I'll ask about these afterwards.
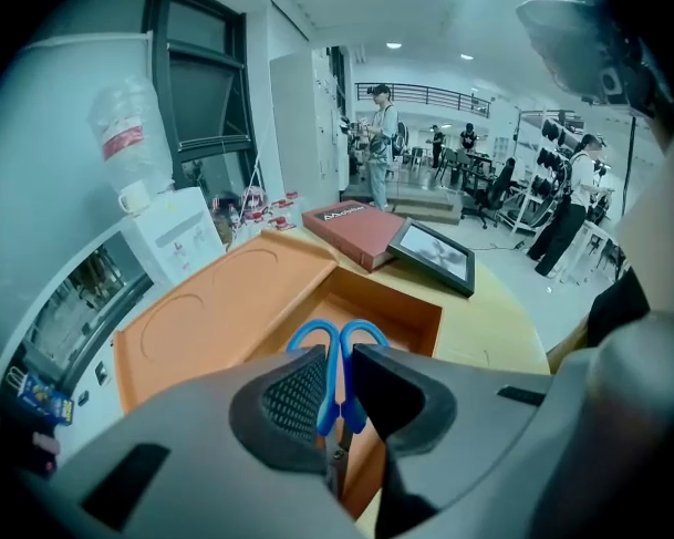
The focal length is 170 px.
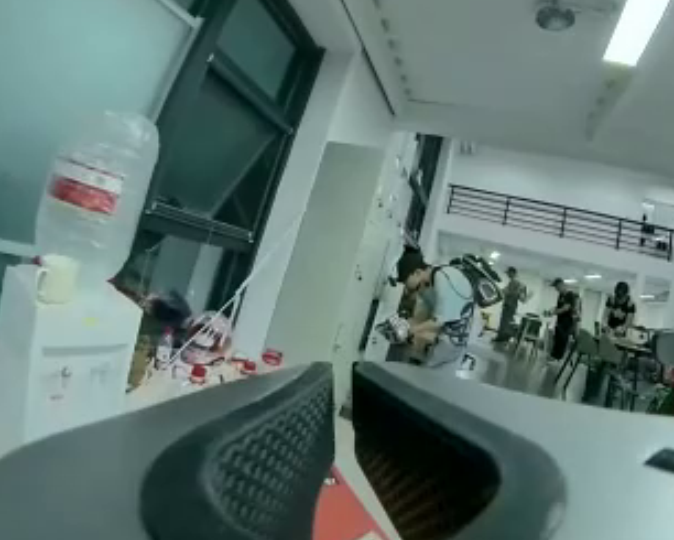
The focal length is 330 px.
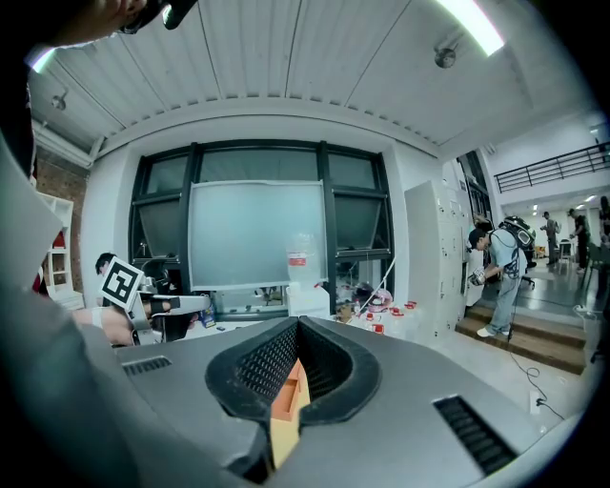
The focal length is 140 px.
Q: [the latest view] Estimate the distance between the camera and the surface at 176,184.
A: About 143 centimeters
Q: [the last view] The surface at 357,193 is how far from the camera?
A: About 167 centimeters
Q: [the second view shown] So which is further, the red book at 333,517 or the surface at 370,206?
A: The surface at 370,206
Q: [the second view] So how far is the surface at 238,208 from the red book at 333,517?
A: About 189 centimeters
